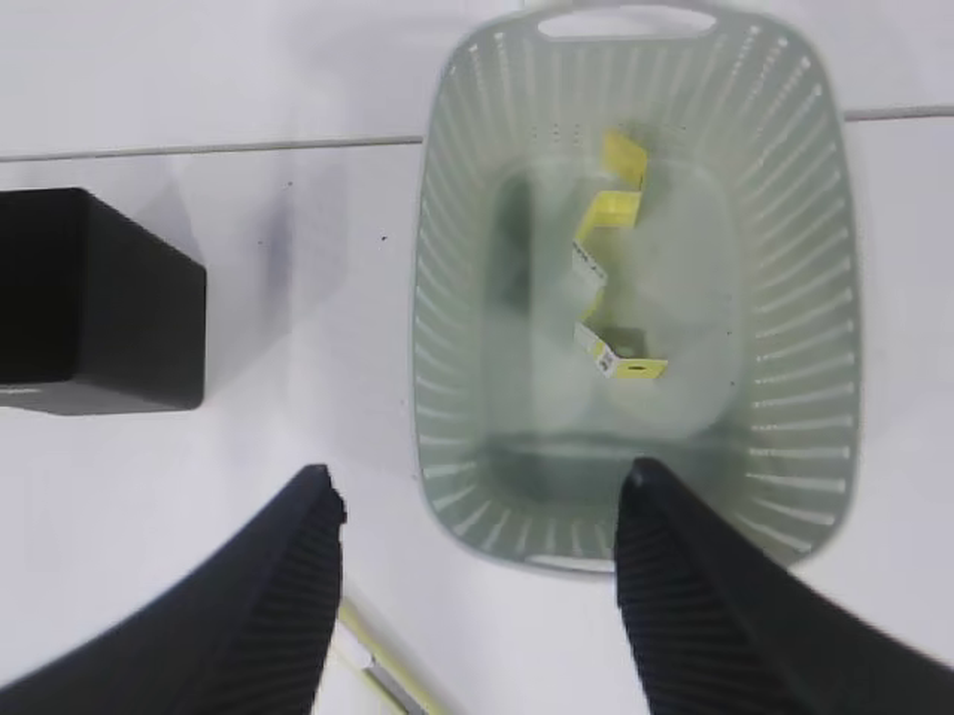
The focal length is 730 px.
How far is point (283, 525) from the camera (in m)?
0.093
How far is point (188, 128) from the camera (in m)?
0.384
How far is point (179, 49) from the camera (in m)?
0.393
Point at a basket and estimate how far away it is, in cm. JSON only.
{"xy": [464, 224], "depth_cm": 33.5}
